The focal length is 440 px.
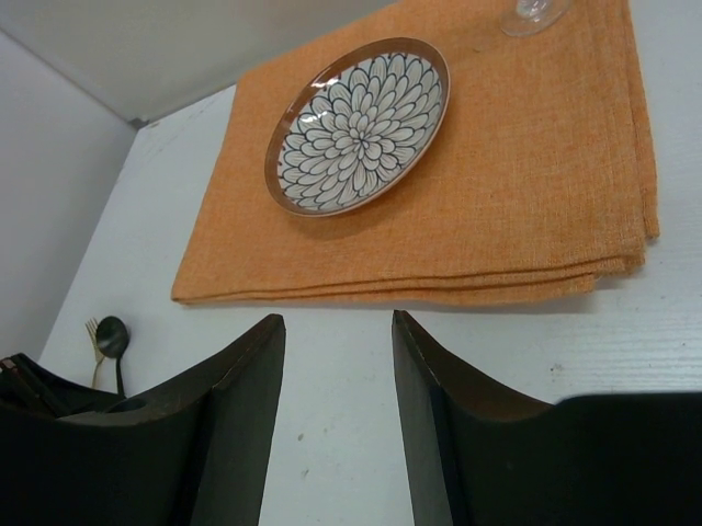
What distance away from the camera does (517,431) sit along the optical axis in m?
0.04

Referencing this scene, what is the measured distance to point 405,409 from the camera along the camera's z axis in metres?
0.12

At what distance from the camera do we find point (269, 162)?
45.5 cm

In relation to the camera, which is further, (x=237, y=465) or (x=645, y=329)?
(x=645, y=329)

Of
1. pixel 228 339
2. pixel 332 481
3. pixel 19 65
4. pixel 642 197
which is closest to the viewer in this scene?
pixel 642 197

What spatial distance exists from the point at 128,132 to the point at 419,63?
0.71 meters

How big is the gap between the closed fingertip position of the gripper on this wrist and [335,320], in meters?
0.23

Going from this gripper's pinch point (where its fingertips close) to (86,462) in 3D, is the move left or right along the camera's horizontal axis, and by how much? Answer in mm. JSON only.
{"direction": "left", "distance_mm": 24}

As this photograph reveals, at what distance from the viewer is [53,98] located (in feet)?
2.50

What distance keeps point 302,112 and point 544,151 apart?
267 millimetres

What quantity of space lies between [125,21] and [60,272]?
1.407ft

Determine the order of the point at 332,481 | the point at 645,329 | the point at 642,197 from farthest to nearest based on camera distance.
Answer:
the point at 332,481 > the point at 642,197 > the point at 645,329

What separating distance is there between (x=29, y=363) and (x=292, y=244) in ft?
0.91

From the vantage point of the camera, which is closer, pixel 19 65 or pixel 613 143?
pixel 613 143

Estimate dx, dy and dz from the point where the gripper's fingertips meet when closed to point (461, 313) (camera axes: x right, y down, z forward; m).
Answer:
(0.084, 0.016, 0.166)

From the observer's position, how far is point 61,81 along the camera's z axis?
0.78 metres

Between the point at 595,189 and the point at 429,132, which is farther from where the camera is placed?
the point at 429,132

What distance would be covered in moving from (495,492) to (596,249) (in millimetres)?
238

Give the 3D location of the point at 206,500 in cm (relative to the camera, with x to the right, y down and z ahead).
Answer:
(-2.5, 4.0, 7.4)

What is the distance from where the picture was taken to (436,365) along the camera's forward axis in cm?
9.6

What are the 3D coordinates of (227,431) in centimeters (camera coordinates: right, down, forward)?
(-2.5, 3.3, 8.5)

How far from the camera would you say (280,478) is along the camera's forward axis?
1.107 ft

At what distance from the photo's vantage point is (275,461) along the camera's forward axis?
346 mm

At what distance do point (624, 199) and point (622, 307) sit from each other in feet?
0.21

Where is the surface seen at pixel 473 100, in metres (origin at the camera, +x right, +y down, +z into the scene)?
(0.106, -0.147, 0.381)

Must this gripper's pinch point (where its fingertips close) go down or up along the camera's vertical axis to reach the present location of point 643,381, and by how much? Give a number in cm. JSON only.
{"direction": "down", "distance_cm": 4.6}

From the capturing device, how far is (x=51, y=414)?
15.25 inches
